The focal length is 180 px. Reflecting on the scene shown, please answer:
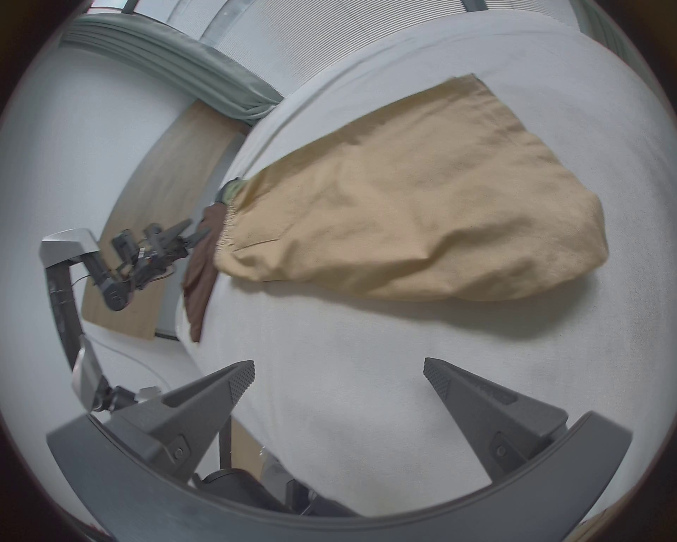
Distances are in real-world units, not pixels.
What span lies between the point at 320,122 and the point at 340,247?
1.162ft

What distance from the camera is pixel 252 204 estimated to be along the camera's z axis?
32.5cm

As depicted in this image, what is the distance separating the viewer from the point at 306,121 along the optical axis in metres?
0.386

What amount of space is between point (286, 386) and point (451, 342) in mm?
170

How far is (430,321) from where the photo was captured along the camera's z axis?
11.5cm

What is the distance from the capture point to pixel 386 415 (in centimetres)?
11.0

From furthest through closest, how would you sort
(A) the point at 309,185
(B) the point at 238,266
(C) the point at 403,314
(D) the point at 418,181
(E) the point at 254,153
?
1. (E) the point at 254,153
2. (B) the point at 238,266
3. (A) the point at 309,185
4. (D) the point at 418,181
5. (C) the point at 403,314

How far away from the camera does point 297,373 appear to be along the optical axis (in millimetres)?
173

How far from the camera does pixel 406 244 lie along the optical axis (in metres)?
0.126

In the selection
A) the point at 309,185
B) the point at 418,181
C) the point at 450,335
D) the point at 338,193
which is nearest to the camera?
the point at 450,335

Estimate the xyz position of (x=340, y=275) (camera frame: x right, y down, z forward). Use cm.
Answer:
(0.3, 0.3, 14.8)

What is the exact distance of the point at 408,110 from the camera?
0.560 feet

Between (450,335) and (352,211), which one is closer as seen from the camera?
(450,335)

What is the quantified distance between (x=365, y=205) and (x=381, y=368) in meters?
0.139

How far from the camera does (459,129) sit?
0.133 meters

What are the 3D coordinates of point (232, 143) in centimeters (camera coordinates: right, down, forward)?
(-69.8, -85.0, 95.8)

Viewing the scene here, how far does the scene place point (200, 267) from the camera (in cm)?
44.7

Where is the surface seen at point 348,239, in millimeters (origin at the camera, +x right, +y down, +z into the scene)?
(9, -26, 150)

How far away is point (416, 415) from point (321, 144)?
33.6 cm

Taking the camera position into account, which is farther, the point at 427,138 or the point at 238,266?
the point at 238,266

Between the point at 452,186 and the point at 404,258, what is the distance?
79 millimetres

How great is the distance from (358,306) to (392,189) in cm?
11.4

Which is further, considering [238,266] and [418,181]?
[238,266]
